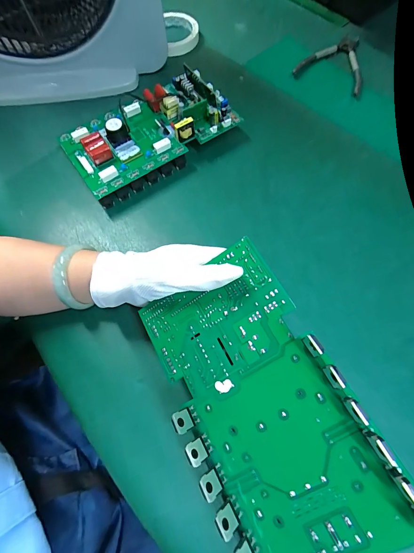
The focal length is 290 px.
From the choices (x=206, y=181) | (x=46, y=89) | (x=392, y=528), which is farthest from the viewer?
(x=46, y=89)

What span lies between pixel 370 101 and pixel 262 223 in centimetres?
30.4

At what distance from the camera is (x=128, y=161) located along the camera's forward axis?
0.373m

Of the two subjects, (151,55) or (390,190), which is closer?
(390,190)

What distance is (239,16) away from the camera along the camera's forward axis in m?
0.545

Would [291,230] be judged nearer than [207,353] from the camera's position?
No

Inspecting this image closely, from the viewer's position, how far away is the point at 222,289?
25.1cm

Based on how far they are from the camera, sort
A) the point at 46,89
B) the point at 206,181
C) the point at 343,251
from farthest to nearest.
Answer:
1. the point at 46,89
2. the point at 206,181
3. the point at 343,251

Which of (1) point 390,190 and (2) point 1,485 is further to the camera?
(1) point 390,190

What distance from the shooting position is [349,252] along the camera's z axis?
360 mm

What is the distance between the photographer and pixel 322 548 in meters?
0.188

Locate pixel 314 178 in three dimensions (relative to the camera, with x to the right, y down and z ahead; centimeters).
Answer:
(15.1, -13.7, 39.9)

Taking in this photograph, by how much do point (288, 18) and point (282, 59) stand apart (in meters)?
0.120

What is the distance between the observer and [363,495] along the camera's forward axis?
18.7 cm

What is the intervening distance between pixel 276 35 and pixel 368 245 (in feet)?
1.486

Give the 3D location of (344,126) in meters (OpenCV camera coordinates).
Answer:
(0.211, -0.232, 0.439)

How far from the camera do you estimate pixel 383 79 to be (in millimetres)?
495

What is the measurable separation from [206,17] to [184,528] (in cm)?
77.2

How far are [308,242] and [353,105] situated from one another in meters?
0.265

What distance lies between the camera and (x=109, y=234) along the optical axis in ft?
1.277

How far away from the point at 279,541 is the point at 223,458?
0.062 m

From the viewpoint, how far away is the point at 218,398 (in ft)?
0.767

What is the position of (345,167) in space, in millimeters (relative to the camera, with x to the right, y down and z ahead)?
(198, -156, 408)
